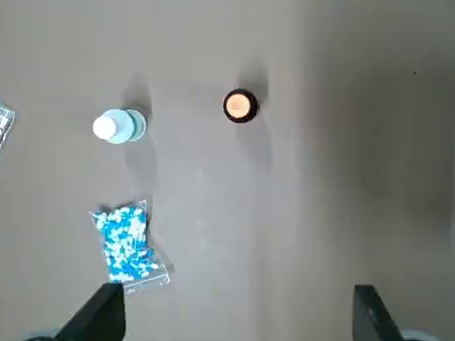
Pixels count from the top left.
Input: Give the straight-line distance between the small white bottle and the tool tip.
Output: 39.7 centimeters
